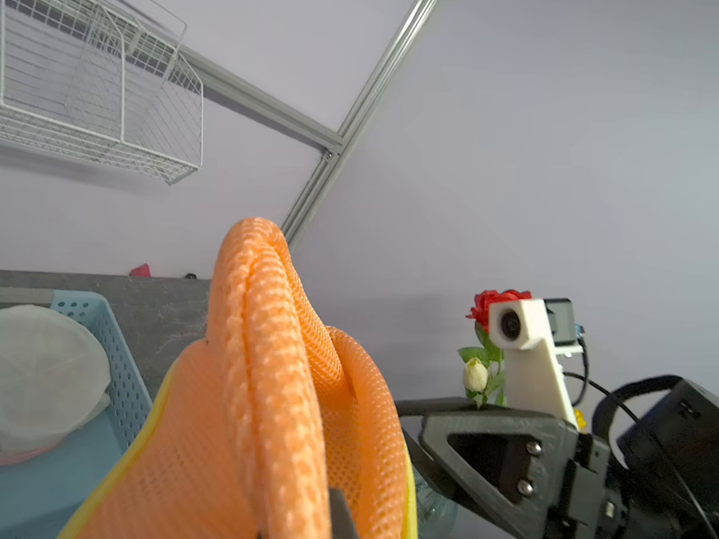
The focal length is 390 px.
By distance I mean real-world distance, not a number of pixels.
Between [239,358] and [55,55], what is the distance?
0.552 m

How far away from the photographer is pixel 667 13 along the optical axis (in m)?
0.665

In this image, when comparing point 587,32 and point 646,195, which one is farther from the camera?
point 587,32

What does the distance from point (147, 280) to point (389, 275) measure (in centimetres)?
49.0

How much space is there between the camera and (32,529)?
1.055 ft

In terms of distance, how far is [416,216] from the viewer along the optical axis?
0.824 m

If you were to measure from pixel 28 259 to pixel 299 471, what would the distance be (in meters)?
0.704

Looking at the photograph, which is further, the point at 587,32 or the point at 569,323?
the point at 587,32

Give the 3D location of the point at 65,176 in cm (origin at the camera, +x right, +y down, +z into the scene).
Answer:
(-43.4, -12.9, 52.3)

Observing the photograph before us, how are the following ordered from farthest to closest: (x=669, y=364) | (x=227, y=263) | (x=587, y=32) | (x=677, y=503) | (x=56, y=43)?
(x=587, y=32) > (x=669, y=364) > (x=56, y=43) > (x=677, y=503) > (x=227, y=263)

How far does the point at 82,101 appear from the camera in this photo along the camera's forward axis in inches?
18.58

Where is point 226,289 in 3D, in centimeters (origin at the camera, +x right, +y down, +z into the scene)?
(-2.9, 0.4, 8.3)

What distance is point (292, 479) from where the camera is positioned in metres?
0.062

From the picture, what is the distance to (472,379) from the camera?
22.99 inches

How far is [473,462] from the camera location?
0.233 metres

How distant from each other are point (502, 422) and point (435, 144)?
668 millimetres

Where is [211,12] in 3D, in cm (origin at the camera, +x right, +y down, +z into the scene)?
(-20.6, -33.1, 53.0)

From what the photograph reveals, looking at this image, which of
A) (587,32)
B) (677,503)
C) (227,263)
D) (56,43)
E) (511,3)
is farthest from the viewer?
(511,3)

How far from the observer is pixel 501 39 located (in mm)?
768

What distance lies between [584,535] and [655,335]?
20.82 inches

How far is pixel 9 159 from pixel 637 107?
900mm

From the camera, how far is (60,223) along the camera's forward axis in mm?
554

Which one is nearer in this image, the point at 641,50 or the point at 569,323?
the point at 569,323
